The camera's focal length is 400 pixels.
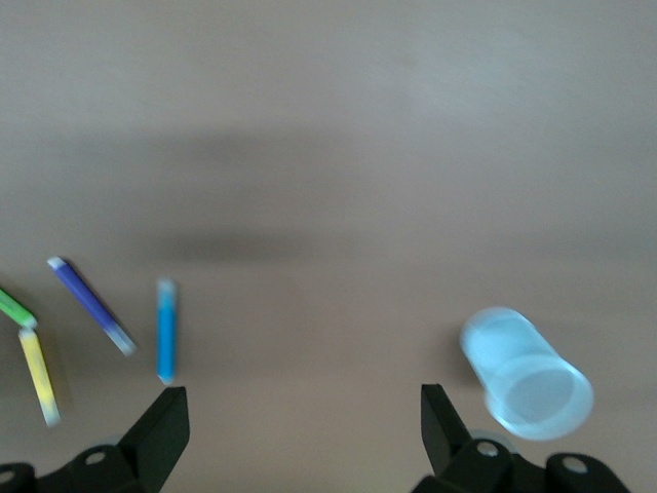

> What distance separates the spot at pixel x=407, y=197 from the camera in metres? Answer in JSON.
{"estimate_m": 0.418}
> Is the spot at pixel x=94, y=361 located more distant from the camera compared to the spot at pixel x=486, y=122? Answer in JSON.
{"estimate": true}
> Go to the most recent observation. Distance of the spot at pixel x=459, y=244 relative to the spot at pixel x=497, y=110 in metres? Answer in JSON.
{"estimate_m": 0.141}
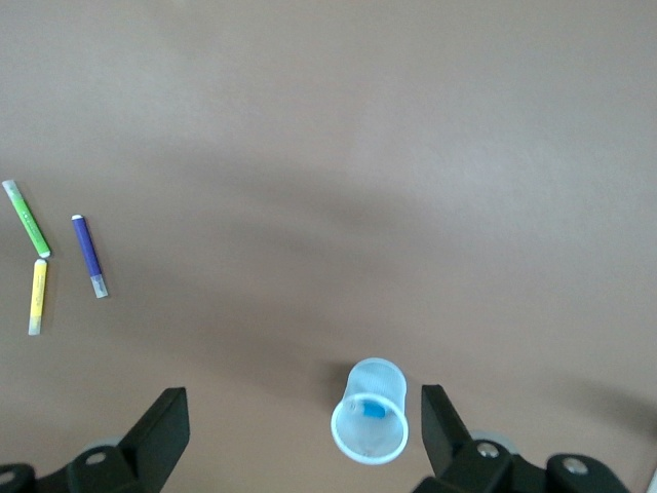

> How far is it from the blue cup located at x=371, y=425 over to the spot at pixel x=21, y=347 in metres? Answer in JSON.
{"estimate_m": 0.621}
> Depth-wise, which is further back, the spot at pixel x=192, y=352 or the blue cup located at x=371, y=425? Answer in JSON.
{"estimate": "spot at pixel x=192, y=352"}
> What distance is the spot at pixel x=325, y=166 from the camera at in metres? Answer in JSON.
{"estimate_m": 0.524}
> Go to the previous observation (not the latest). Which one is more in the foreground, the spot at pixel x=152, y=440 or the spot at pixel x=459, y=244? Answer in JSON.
{"estimate": "spot at pixel x=152, y=440"}
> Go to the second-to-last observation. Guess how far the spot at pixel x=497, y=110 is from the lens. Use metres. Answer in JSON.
{"estimate_m": 0.388}
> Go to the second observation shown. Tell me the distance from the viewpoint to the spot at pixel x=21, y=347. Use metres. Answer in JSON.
{"estimate_m": 0.690}
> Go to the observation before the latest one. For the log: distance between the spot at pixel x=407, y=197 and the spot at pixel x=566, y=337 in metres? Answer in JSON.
{"estimate_m": 0.259}
